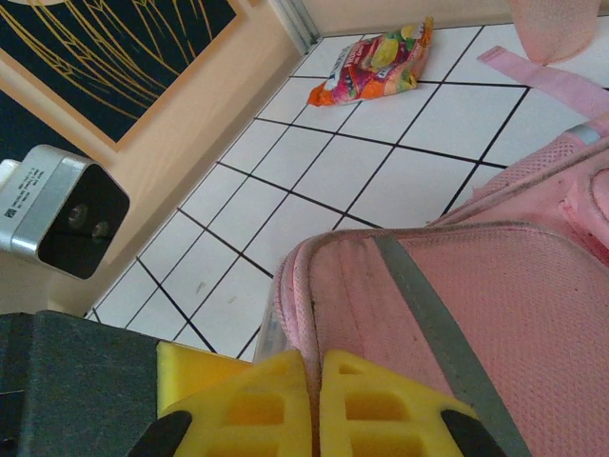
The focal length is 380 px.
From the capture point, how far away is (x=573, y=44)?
35.7 cm

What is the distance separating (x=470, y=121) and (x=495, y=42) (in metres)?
0.125

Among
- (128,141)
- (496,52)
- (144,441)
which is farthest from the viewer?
(128,141)

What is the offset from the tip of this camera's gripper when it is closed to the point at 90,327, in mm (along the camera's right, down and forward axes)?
(-56, -10, 2)

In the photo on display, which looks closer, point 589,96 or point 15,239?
point 15,239

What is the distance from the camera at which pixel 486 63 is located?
420 millimetres

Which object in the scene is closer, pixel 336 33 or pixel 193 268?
pixel 193 268

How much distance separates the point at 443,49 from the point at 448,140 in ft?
0.534

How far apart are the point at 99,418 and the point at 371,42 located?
21.12 inches

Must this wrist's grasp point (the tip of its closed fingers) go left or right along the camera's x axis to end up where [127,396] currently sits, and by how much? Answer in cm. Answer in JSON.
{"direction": "left", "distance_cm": 4.5}

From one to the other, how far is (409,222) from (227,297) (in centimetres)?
21.9

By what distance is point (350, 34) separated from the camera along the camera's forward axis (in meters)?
0.638

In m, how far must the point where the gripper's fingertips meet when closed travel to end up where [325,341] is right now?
0.008

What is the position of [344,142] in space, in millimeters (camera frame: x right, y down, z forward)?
(52, -114, 476)

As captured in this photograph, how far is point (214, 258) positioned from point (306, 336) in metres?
0.415

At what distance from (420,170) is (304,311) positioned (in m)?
0.328

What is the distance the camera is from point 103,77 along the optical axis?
0.565 metres

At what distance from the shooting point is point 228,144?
0.639 metres

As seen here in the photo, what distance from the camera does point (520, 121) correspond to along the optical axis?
35.5 centimetres

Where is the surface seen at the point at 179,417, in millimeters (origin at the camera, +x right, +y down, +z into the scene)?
(-21, 31, 62)

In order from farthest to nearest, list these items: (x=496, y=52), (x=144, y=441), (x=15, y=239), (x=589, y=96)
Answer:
(x=496, y=52)
(x=589, y=96)
(x=15, y=239)
(x=144, y=441)

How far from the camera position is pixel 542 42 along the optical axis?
36.8 cm

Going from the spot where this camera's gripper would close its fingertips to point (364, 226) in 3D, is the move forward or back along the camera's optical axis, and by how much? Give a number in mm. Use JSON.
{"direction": "forward", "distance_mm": 291}

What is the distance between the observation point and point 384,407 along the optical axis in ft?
0.233

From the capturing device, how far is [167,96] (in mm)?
629

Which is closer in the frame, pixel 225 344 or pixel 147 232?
pixel 225 344

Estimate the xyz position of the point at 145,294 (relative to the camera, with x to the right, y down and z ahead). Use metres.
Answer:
(-0.223, 0.087, 0.524)
